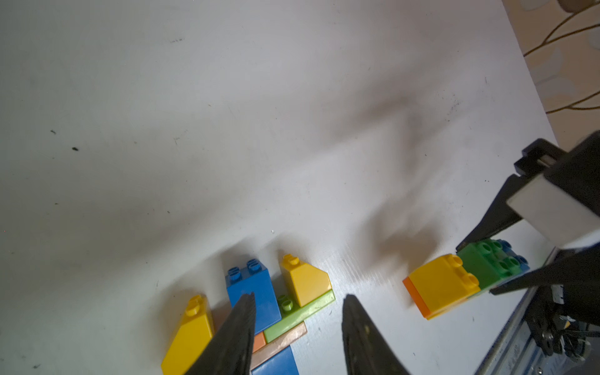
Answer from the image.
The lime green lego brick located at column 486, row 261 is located 19.6 cm from the end effector's fingertips.
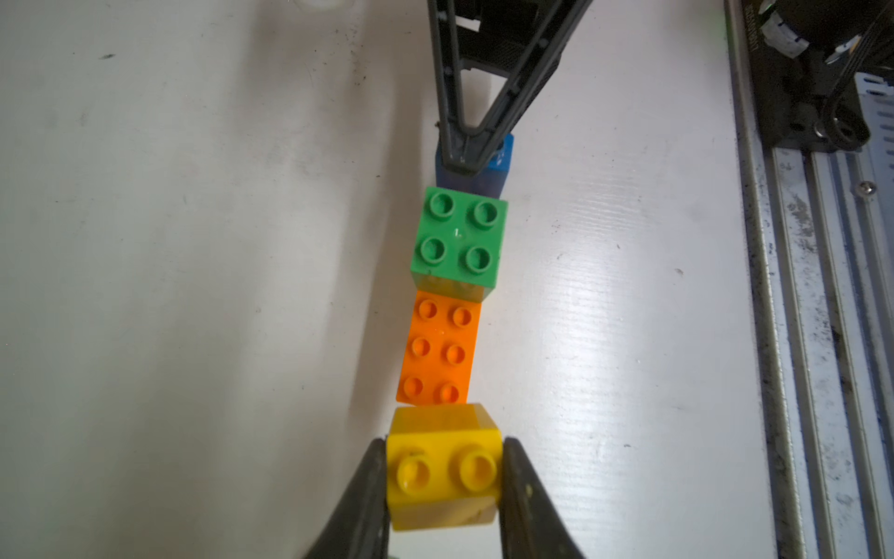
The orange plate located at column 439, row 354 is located 4.4 cm from the end effector's fingertips.
